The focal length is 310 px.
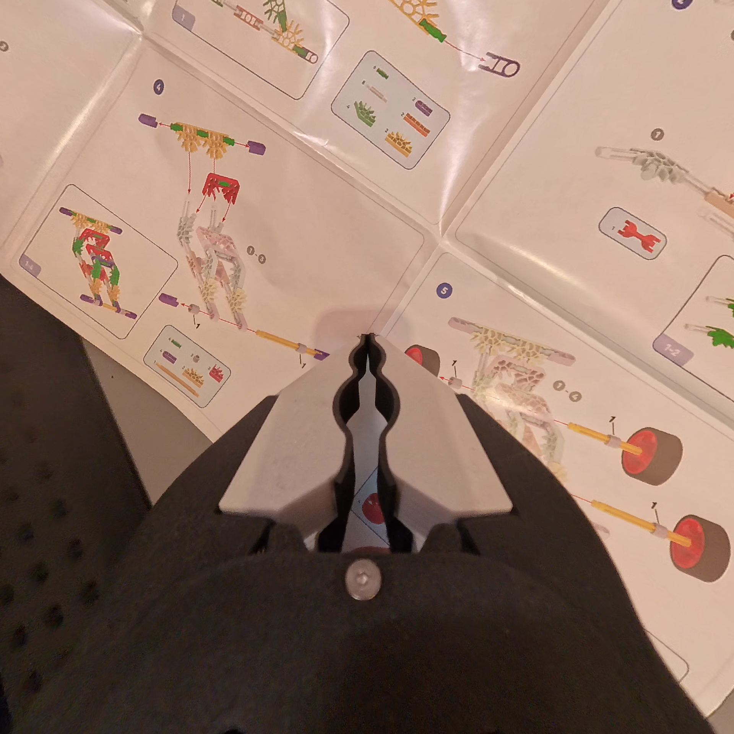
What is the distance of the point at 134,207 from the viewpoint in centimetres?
16.7

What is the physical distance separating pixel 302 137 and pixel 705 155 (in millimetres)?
187

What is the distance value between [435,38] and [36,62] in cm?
20.5

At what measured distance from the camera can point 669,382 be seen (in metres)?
0.133

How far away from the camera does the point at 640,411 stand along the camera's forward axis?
0.134 m

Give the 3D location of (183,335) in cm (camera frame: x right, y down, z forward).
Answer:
(-10.3, -1.8, 17.3)

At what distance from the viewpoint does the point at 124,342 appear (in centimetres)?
17.7

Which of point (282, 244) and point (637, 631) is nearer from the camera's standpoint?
point (637, 631)

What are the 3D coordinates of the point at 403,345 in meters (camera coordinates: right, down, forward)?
(0.018, -0.011, 0.156)

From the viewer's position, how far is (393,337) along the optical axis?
0.157 meters

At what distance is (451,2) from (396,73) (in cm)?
3.8

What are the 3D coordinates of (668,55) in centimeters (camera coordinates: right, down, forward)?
(13.2, -13.7, 13.5)

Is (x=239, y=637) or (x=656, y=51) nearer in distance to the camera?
(x=239, y=637)

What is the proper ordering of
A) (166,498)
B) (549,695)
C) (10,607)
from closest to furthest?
(549,695) → (166,498) → (10,607)

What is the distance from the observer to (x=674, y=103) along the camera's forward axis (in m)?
0.137

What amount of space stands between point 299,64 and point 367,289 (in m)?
0.117

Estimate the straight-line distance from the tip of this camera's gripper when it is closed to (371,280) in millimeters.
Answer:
32

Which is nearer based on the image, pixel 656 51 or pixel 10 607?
pixel 656 51

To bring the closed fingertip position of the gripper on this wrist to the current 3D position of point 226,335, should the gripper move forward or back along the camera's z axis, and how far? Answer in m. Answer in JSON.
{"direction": "forward", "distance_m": 0.019}

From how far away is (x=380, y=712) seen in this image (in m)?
0.038

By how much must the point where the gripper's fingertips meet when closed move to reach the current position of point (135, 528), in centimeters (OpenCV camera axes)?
(-12.3, 10.0, 1.0)

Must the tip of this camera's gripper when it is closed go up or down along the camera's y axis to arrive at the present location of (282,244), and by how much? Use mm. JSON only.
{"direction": "up", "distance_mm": 51}

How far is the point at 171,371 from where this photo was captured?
0.175 meters

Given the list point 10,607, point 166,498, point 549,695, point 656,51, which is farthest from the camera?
point 10,607

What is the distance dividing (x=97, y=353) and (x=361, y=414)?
169 mm

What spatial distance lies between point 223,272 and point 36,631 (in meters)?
0.205

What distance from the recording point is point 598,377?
138 millimetres
